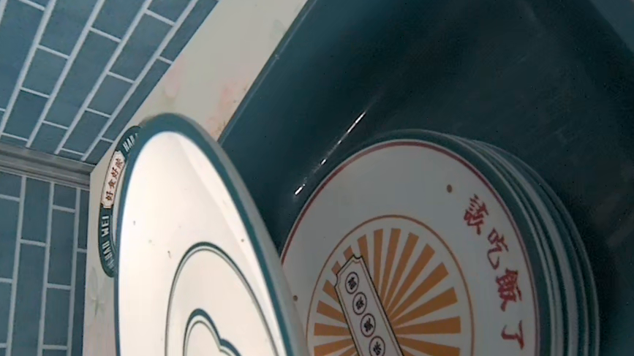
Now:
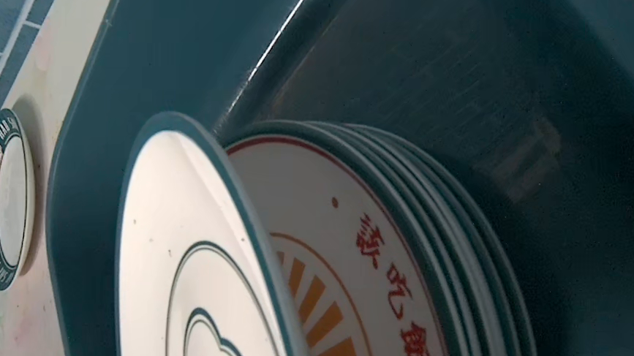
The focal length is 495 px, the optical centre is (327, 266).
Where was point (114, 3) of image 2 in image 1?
[283, 43]
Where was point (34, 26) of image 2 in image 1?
[166, 61]
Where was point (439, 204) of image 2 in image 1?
[531, 189]
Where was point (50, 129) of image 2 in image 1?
hidden
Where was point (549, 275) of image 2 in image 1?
[609, 253]
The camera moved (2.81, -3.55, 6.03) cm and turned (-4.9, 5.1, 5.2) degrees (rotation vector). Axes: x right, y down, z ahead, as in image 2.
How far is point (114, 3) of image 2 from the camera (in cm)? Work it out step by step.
Same point in image 1: (283, 43)
Lens distortion: small, but non-square pixels can throw off triangulation
Depth by eye ≈ 20.7 cm
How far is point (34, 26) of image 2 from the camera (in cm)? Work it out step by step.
Same point in image 1: (166, 61)
Lens distortion: small, but non-square pixels can throw off triangulation
Depth by eye ≈ 54.0 cm
